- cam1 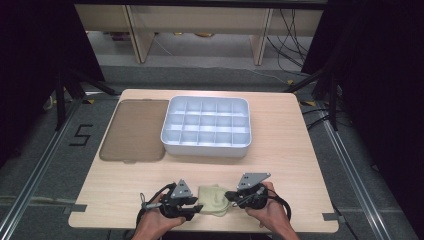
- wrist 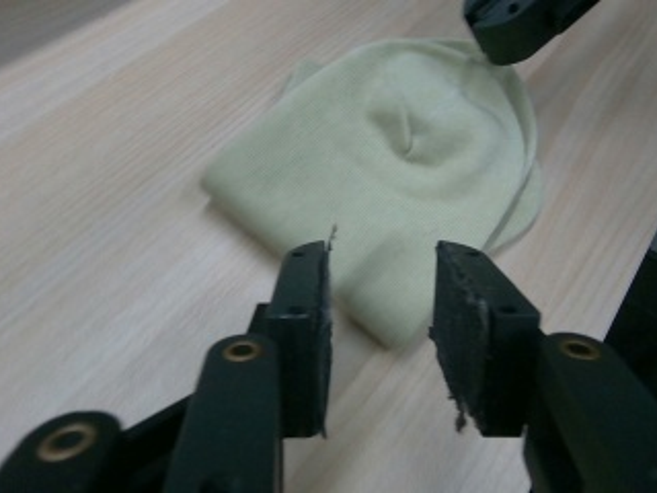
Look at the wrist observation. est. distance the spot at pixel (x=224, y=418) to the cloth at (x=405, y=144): 4.7in
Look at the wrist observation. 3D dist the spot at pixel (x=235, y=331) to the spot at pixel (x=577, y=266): 4.6in
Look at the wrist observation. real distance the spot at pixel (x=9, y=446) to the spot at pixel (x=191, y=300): 2.1in
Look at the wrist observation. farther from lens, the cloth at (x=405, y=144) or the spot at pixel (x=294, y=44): the spot at pixel (x=294, y=44)
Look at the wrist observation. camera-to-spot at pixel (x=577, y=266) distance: 6.0in
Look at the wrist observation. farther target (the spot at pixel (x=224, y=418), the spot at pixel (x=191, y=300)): the spot at pixel (x=191, y=300)
